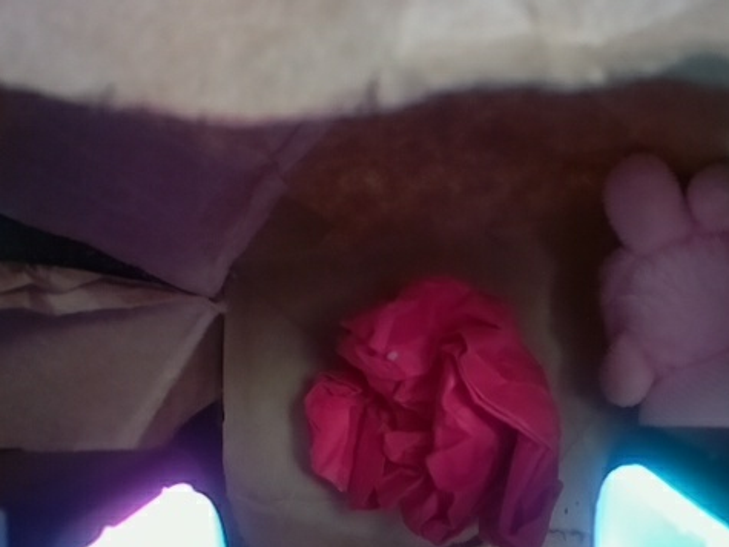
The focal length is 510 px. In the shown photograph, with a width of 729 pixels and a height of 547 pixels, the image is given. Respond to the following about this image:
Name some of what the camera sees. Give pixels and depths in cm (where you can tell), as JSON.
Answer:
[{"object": "pink bunny", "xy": [714, 297], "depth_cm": 11.3}, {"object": "red paper", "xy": [436, 412]}, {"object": "bag wall", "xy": [83, 371]}]

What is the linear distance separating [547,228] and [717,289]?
0.170 feet

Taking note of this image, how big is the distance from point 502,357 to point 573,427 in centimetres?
6.1

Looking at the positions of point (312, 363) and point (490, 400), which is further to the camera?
point (312, 363)

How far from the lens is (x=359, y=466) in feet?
0.382

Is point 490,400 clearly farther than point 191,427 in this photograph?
No

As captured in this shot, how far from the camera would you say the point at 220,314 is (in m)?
0.151

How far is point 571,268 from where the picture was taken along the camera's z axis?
5.97 inches

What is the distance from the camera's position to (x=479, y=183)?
0.477 ft

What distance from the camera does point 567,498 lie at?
13.7 centimetres

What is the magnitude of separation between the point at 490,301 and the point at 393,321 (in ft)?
0.069

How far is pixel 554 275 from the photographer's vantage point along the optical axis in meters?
0.152

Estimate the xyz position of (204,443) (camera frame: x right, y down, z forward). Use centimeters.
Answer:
(-4.6, 4.8, 14.3)

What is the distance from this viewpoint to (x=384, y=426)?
0.119 metres

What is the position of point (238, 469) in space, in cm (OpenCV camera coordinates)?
(-3.5, 5.5, 13.9)

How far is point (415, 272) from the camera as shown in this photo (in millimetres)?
154

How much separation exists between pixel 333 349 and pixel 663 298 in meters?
0.088

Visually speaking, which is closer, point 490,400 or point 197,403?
point 490,400
